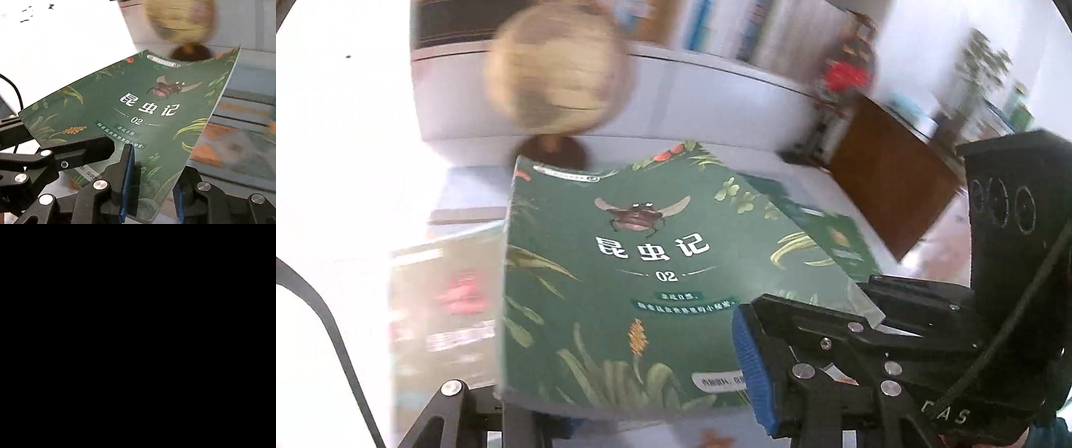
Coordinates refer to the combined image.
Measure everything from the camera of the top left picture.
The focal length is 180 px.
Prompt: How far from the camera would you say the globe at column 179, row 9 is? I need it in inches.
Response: Around 12.9 inches.

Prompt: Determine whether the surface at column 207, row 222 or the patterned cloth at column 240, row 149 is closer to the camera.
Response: The surface at column 207, row 222 is nearer.

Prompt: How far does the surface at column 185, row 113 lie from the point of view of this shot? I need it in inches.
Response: About 6.2 inches from the camera.

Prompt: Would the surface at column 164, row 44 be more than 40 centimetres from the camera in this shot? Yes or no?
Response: yes

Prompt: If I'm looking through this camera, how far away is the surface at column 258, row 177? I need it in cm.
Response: That's 22.8 centimetres.

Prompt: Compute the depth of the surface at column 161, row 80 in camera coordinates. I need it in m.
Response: It's about 0.214 metres away.

